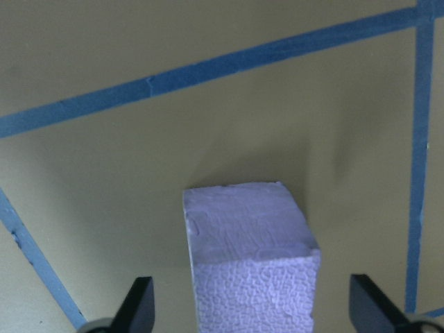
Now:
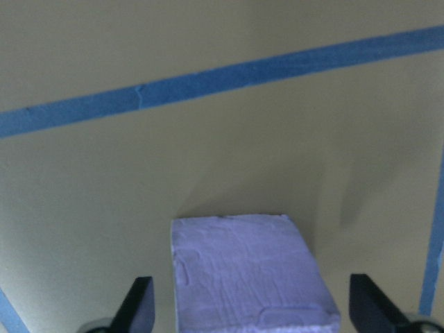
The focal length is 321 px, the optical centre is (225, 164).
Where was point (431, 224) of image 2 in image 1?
[410, 184]
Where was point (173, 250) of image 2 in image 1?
[186, 212]
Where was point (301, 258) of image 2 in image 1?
[291, 212]
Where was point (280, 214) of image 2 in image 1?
[275, 181]
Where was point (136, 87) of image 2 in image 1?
[147, 79]
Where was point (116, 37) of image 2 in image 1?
[128, 39]
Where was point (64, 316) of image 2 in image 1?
[97, 278]
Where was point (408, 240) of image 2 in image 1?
[391, 200]
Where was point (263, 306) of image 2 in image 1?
[258, 247]
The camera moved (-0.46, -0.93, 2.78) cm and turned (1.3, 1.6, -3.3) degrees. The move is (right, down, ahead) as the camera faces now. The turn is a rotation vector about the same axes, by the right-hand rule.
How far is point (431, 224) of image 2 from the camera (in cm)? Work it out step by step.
Same point in image 1: (410, 184)
Lens distortion: small
With the camera's turn undone = (410, 184) rotated by (-1.3, -1.6, 3.3) degrees = (397, 201)
Shift in x = 397 - 431 = -34 px
Pixels from centre = 397 - 225 = 172 px
Depth = (focal length * move right - pixels from centre * move ahead) / shift = (321 * (-0.46) - 172 * 2.78) / (-34) = (-147.66 - 478.16) / (-34) = -625.82 / (-34) = 18.4 cm
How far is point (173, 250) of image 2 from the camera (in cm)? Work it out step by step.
Same point in image 1: (186, 212)
Lens distortion: small
With the camera's turn undone = (186, 212) rotated by (-1.3, -1.6, 3.3) degrees = (174, 217)
Shift in y = 217 - 250 = -33 px
Pixels from centre = 217 - 164 = 53 px
Depth = (focal length * move down - pixels from centre * move ahead) / shift = (321 * (-0.93) - 53 * 2.78) / (-33) = (-298.53 - 147.34) / (-33) = -445.87 / (-33) = 13.5 cm
